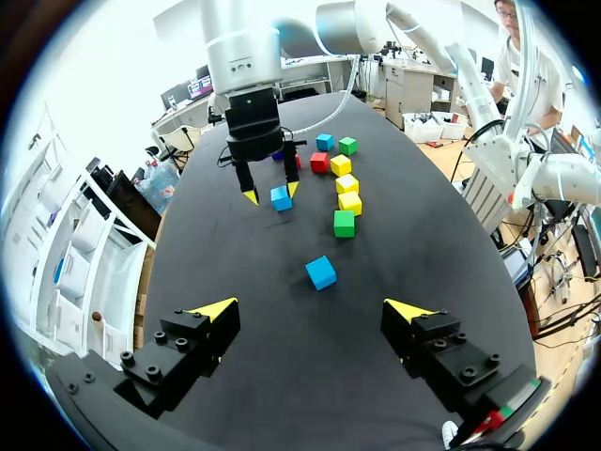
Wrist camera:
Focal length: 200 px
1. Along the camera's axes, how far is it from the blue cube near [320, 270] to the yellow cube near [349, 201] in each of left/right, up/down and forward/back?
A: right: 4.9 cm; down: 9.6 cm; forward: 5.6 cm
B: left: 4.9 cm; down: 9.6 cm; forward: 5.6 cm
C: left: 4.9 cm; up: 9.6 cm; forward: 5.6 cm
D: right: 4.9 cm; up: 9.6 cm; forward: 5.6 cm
D
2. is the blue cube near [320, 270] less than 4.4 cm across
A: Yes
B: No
A
